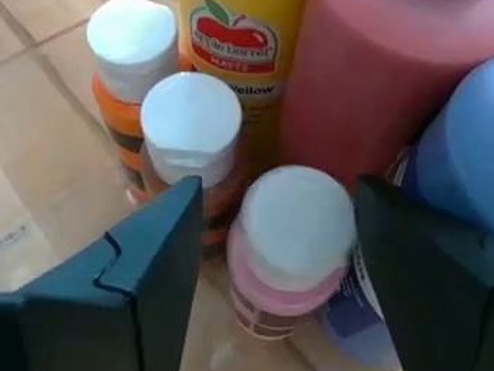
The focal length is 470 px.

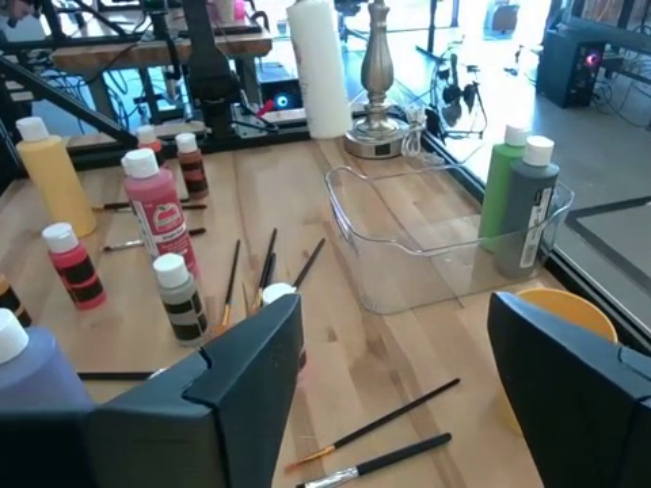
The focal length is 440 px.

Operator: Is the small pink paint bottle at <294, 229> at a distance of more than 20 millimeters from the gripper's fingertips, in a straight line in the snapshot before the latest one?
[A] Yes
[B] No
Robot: [B] No
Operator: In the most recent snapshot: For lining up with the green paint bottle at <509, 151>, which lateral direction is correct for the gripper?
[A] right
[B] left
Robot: [A] right
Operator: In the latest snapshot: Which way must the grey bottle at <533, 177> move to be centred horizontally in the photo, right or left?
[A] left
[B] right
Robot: [A] left
